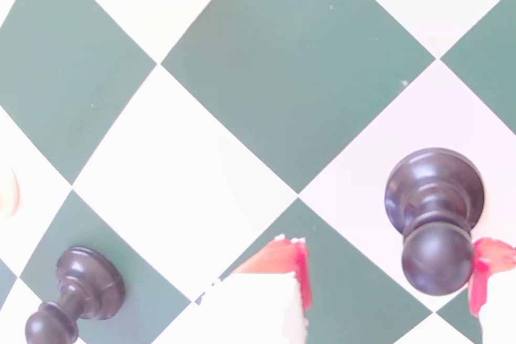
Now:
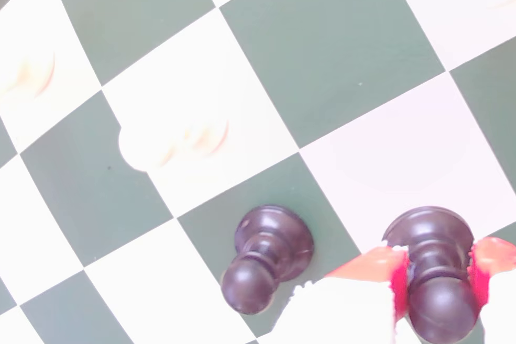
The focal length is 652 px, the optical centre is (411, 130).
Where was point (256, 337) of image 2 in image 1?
out of view
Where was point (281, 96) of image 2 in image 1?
[41, 141]
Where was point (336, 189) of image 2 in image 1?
[115, 216]
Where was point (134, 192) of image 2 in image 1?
out of view
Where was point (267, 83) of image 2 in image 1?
[28, 133]
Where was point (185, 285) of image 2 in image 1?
hidden
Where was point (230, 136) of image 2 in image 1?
[23, 191]
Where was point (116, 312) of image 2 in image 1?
out of view
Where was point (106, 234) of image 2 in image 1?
out of view
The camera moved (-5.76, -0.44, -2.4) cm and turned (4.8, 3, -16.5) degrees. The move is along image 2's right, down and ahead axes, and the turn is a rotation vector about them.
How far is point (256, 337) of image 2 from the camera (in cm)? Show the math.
Match in image 1: out of view, so can't triangulate
Depth: about 15.5 cm
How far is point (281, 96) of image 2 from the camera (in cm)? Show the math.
Match in image 1: (41, 141)
Lens distortion: too large to triangulate
Depth: about 14.1 cm
